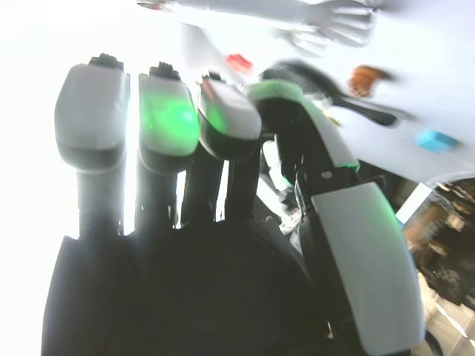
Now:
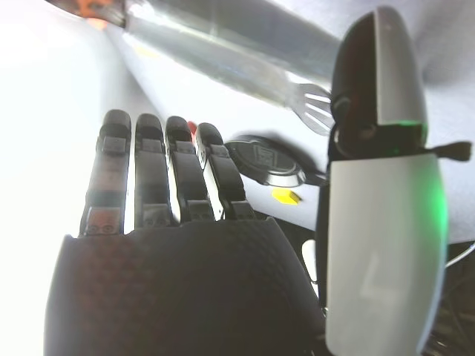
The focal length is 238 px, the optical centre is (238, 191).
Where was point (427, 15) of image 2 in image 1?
out of view
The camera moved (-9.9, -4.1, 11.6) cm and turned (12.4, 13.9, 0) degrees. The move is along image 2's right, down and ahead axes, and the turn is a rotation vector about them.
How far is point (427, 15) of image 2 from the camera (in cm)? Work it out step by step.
In image 1: out of view, so can't triangulate
Estimated depth ≈ 14.3 cm
